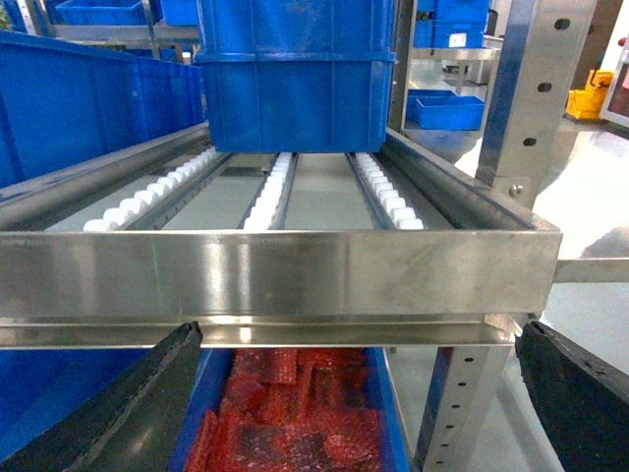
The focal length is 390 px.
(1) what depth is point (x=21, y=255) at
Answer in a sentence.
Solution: I'd say 10.8 inches.
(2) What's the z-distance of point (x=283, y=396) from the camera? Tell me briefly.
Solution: 30.2 inches.
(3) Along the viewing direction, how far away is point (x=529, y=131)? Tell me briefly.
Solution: About 14.4 inches from the camera.
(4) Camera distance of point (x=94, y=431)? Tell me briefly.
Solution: Estimated at 2.5 inches.
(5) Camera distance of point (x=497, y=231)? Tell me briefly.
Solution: Approximately 10.7 inches.
